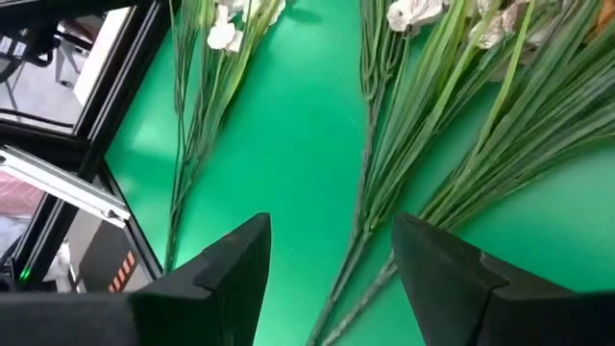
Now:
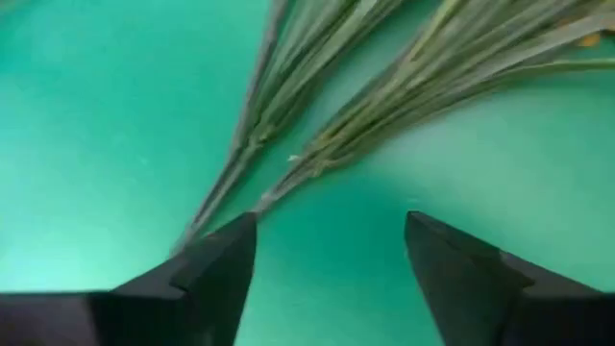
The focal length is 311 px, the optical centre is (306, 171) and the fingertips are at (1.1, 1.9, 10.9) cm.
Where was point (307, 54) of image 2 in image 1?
[400, 154]
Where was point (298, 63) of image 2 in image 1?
[394, 163]
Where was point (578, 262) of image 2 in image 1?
out of view
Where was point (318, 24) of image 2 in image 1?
[404, 131]
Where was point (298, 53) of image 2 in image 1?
[391, 158]
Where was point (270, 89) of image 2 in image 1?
[374, 188]
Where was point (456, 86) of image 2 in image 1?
[523, 168]
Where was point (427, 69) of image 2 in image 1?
[490, 159]
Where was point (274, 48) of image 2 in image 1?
[372, 157]
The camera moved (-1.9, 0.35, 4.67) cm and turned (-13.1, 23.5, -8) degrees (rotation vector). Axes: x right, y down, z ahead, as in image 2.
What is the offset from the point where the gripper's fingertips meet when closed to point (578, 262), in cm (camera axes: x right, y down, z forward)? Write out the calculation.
Same point in image 1: out of view, so can't triangulate
Depth ~ 11.9 cm
Right of the camera = (x - centre x) * depth / focal length = (578 - 306) * 11.9 / 311 = 10.4 cm
Down from the camera = (y - centre y) * depth / focal length = (262 - 171) * 11.9 / 311 = 3.5 cm
From the fingertips = (right, down, depth) - fingertips = (10.4, 3.5, 11.9) - (1.1, 1.9, 10.9) = (9.3, 1.6, 1.0) cm
Between the fingers? no
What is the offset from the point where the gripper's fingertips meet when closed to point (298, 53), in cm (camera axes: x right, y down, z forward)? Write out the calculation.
Same point in image 1: (391, 158)
Lens distortion: small
Corrected for the turn = (391, 158) rotated by (13.1, -23.5, 8) degrees = (268, 89)
Parallax in y = 89 - 53 = 36 px
Pixels from centre = 89 - 171 = -82 px
Depth = (focal length * move down - pixels from centre * move ahead) / parallax = (311 * 0.35 - (-82) * 4.67) / 36 = (108.85 - (-382.94)) / 36 = 491.79 / 36 = 13.7 cm
Right of the camera = (x - centre x) * depth / focal length = (298 - 306) * 13.7 / 311 = -0.4 cm
Down from the camera = (y - centre y) * depth / focal length = (53 - 171) * 13.7 / 311 = -5.2 cm
From the fingertips = (right, down, depth) - fingertips = (-0.4, -5.2, 13.7) - (1.1, 1.9, 10.9) = (-1.5, -7.1, 2.8) cm
Between the fingers? no
